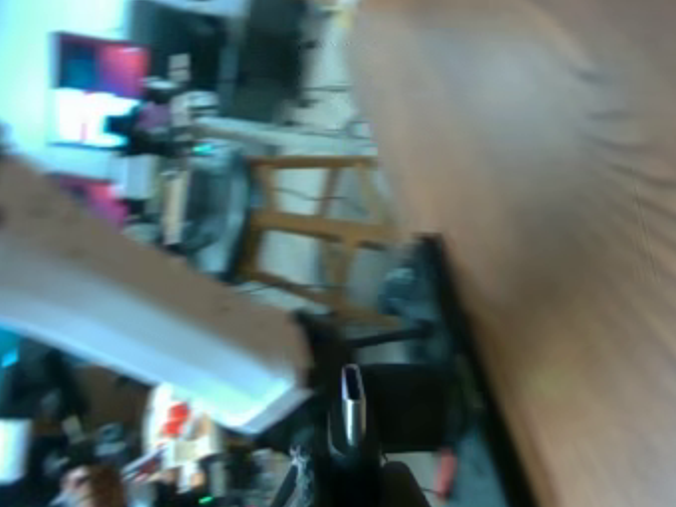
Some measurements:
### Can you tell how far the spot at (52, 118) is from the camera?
The spot at (52, 118) appears at a camera distance of 298.6 centimeters.

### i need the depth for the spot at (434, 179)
The spot at (434, 179) appears at a camera distance of 55.3 centimeters.

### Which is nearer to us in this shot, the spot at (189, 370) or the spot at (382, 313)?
Of the spot at (189, 370) and the spot at (382, 313), the one in front from the camera's view is the spot at (189, 370).

